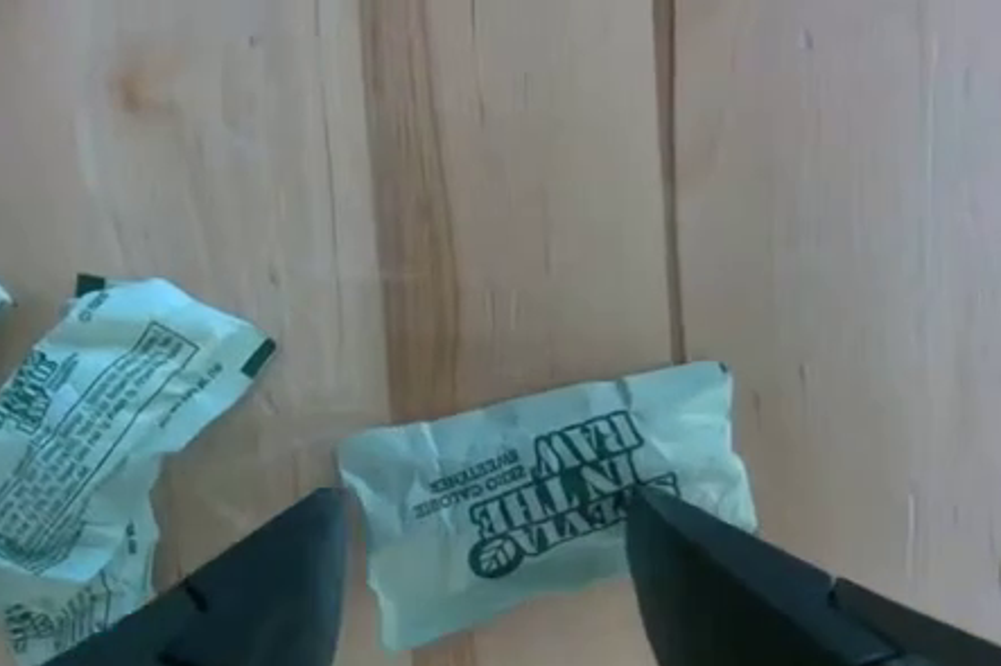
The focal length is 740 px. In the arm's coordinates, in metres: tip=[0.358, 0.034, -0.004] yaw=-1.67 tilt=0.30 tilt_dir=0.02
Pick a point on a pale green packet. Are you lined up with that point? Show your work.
Pale green packet: pixel (491, 486)
Going straight down, the gripper lands at: (503, 529)
Gap right in the image ≈ -0.003 m
Gap up in the image ≈ 0.007 m
Image right, in the arm's axes = (cos(yaw), sin(yaw)) = (cos(-1.67), sin(-1.67)) = (-0.099, -0.995)
Image up, in the arm's axes = (-sin(yaw), cos(yaw)) = (0.995, -0.099)
Move = gap right × image right + gap up × image up = -0.003 × (-0.099, -0.995) + 0.007 × (0.995, -0.099) = (0.007, 0.002) m
New position = tip + move = (0.358, 0.034) + (0.007, 0.002) = (0.365, 0.036) m
Length of the move = √(0.007² + 0.002²) = 0.007 m
Lined up (within 0.02 m)? 0.007 < 0.02, so yes
